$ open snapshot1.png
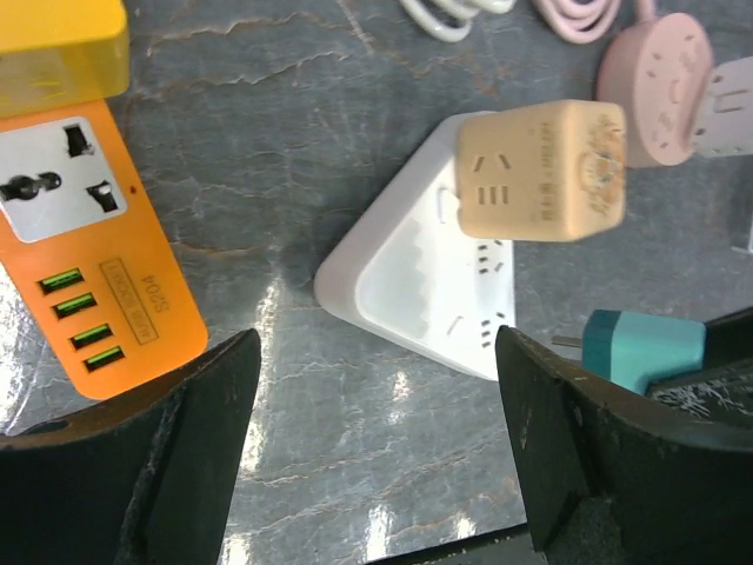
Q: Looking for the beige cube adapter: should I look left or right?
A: Right
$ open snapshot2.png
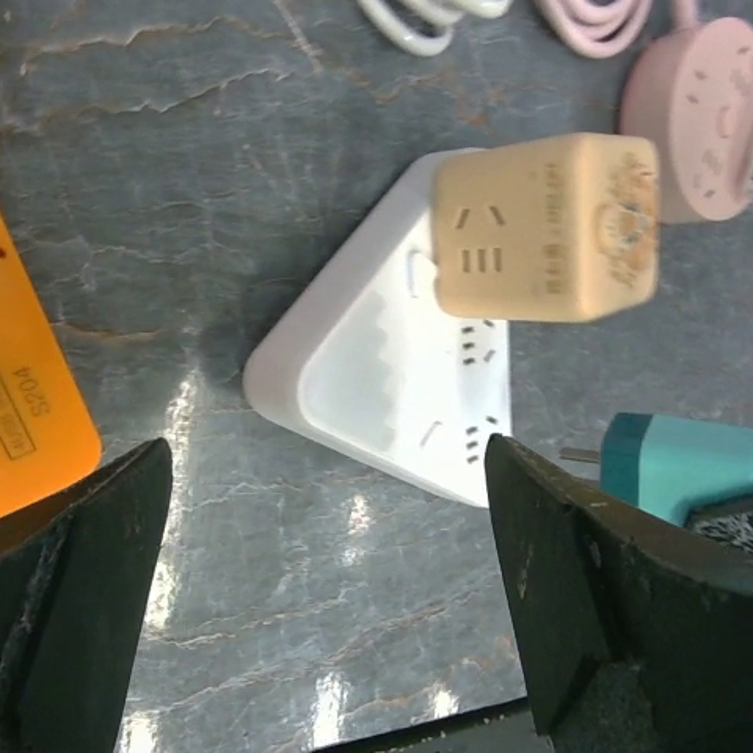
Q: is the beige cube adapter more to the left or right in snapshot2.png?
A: Right
